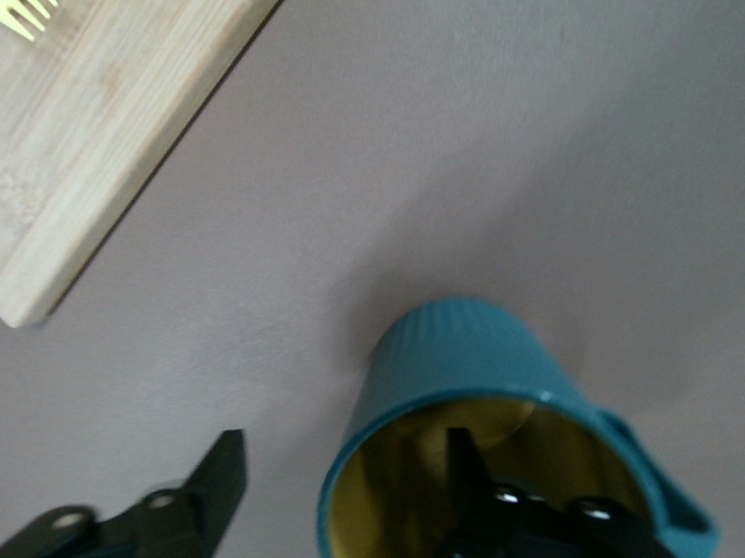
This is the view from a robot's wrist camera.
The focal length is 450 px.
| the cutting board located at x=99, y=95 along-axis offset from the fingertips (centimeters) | 2.8 |
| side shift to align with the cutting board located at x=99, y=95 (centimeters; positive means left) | 9.8 |
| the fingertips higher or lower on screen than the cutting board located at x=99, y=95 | lower |
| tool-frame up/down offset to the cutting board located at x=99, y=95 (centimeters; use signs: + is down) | -13.0 |
